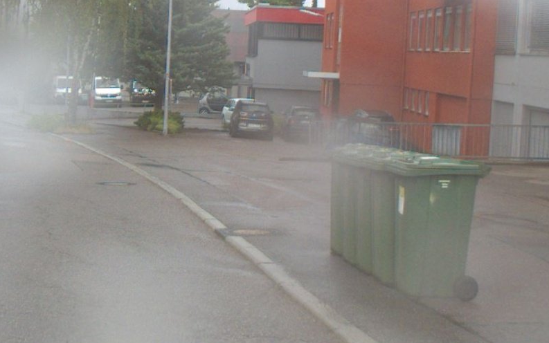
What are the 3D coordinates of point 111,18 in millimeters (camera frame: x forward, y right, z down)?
(49641, -7275, -6560)

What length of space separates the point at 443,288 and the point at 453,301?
0.47 feet

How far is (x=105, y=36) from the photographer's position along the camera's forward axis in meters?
50.0

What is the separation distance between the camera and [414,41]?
175 feet

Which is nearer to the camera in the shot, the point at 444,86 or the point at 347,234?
the point at 347,234

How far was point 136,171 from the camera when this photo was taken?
23.6 metres

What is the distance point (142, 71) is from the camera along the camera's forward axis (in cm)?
5061

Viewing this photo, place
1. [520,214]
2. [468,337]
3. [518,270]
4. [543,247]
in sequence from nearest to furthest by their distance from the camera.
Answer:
[468,337], [518,270], [543,247], [520,214]

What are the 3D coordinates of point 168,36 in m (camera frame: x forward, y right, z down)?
(49.44, -4.68, -5.70)

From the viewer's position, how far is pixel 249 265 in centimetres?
1091

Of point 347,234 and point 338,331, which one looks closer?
point 338,331

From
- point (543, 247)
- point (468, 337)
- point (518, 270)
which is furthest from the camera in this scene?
point (543, 247)

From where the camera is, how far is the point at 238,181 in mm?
20616

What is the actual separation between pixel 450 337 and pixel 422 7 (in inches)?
1739

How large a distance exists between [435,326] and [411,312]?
521 millimetres

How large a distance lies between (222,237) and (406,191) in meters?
4.01

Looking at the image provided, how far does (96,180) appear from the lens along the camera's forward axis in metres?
20.6

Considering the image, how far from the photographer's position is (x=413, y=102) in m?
52.3

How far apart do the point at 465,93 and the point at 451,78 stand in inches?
91.3

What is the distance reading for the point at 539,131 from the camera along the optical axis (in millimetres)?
36908

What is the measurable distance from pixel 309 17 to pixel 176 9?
16.8 m

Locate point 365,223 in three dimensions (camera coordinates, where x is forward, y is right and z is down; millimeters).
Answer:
(10659, 830, 451)

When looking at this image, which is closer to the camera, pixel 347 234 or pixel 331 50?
pixel 347 234
